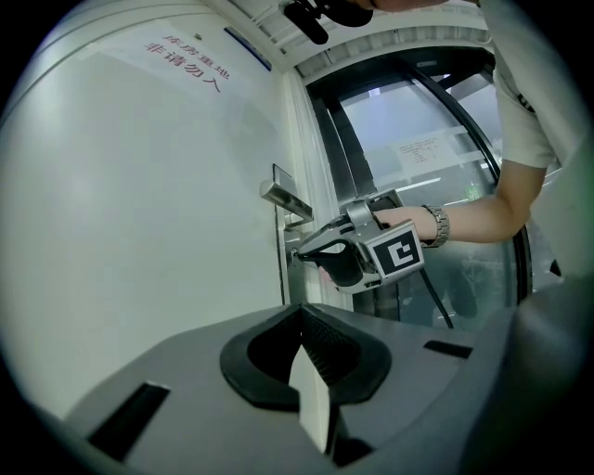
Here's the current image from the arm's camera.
Query: Can you tell me which is farther away, the spot at pixel (x=239, y=147) or the spot at pixel (x=209, y=218)? Answer in JSON.
Result: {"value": "spot at pixel (x=239, y=147)"}
Query: how far the spot at pixel (x=281, y=128) from the spot at pixel (x=409, y=140)
Answer in centimetres. Answer in JSON.
Result: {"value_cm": 70.3}
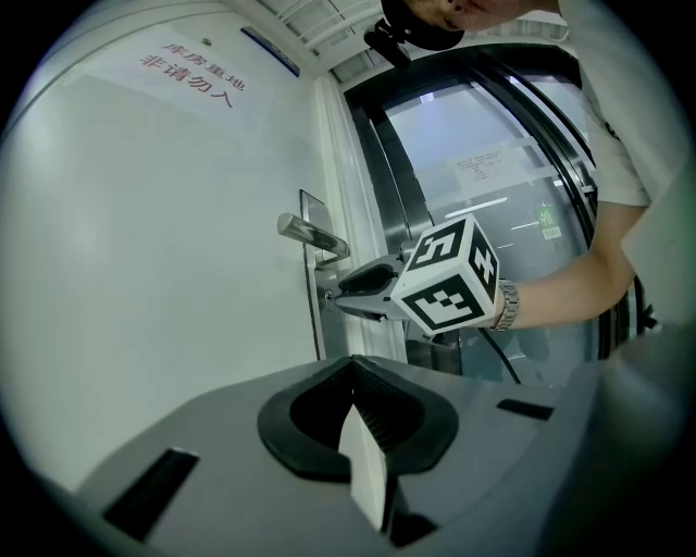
Query: Can you tell me which is farther away, the spot at pixel (x=392, y=264) or the spot at pixel (x=209, y=349)? Answer in JSON.
Result: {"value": "spot at pixel (x=392, y=264)"}
Query: how far the spot at pixel (x=461, y=370) from the spot at pixel (x=392, y=264)
Answer in centimetres. Answer in JSON.
Result: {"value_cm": 64.0}
